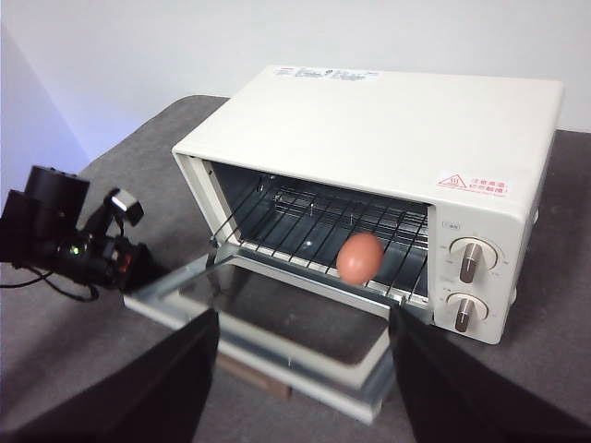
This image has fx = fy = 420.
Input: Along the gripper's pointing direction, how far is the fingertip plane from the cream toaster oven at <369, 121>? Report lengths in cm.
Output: 32.8 centimetres
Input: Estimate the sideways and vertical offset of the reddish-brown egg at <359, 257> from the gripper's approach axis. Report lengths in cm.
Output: right by 5.8 centimetres and down by 11.9 centimetres
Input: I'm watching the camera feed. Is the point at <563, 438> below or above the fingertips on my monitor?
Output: below
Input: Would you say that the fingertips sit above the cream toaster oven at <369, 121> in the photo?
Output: no
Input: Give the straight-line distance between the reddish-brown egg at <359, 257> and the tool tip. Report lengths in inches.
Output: 12.2 inches
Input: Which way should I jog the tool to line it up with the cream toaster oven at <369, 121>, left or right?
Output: right
